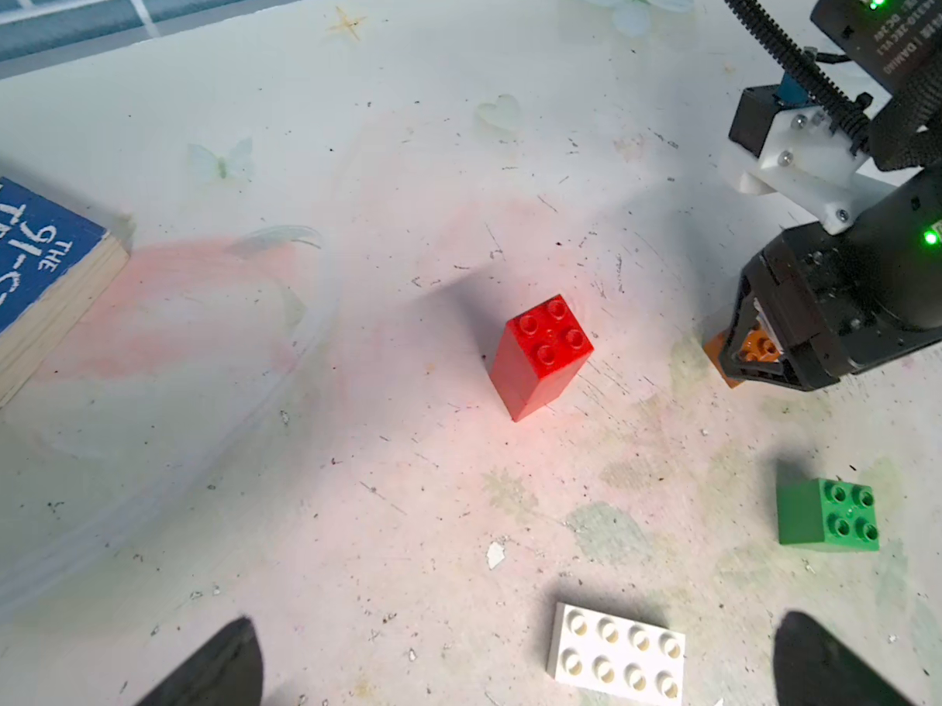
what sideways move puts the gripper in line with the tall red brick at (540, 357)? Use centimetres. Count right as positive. 1.0
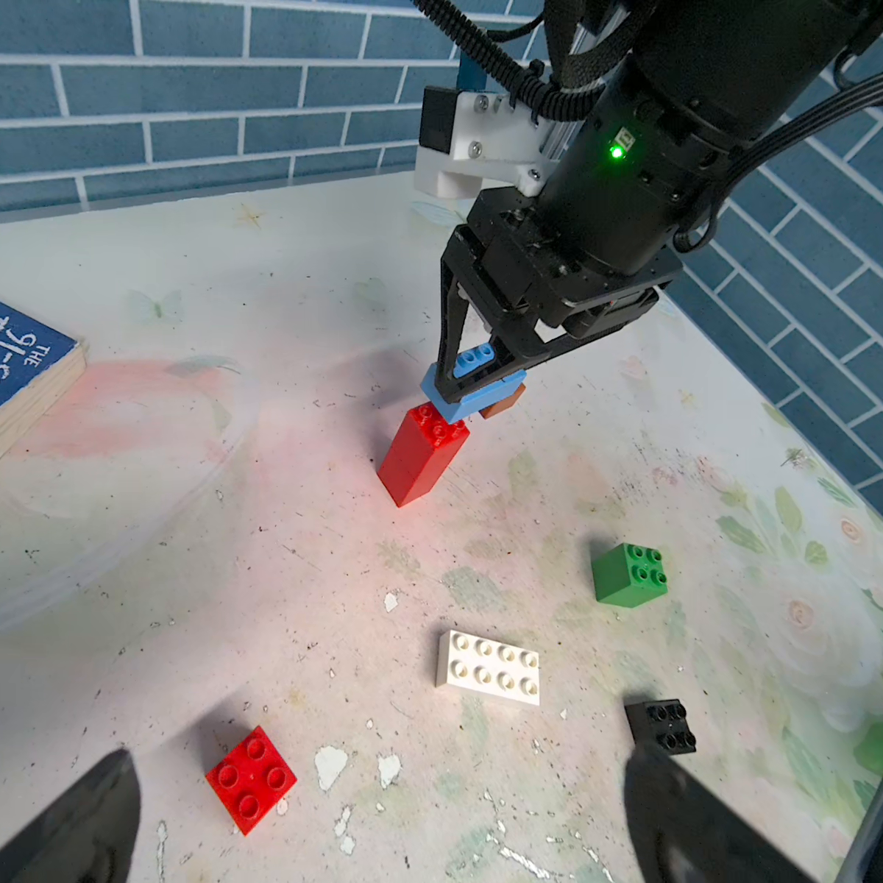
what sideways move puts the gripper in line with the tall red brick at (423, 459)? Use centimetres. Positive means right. 2.7
